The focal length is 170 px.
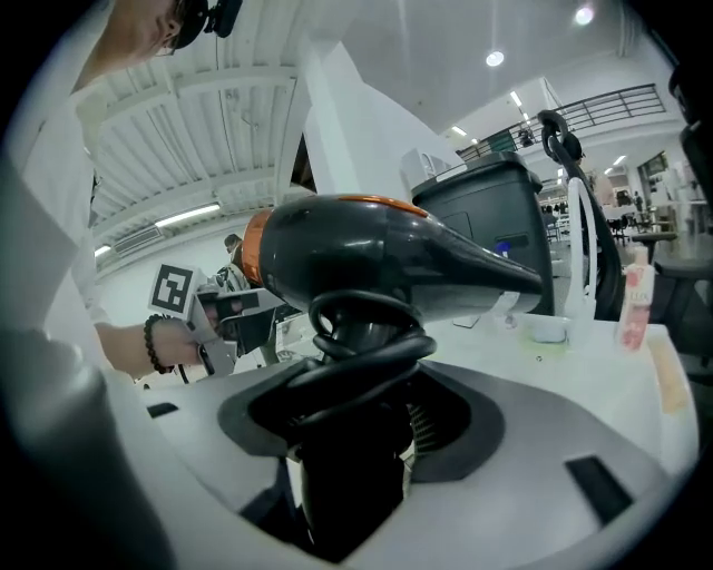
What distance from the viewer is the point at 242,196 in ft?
9.46

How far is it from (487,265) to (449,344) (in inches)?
17.74

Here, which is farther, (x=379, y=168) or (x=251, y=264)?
(x=379, y=168)

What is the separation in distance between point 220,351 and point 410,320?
0.748 feet

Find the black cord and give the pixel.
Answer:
(368, 330)

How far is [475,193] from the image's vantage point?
0.54 m

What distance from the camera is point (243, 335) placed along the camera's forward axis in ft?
0.69

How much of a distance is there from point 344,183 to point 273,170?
8.733 ft

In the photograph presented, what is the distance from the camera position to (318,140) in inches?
53.67

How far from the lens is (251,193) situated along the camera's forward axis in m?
2.88

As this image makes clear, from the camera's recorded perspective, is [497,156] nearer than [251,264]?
No

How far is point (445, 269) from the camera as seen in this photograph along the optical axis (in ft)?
0.28

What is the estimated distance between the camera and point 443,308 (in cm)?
9.7

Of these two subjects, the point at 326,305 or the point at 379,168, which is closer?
the point at 326,305

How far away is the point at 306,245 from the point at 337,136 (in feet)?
2.71

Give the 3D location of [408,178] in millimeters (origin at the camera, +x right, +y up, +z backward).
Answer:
(643, 1337, -1980)

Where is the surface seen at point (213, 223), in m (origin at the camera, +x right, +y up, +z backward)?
(-3.429, 1.341, -3.123)

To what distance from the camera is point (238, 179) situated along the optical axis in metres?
2.20
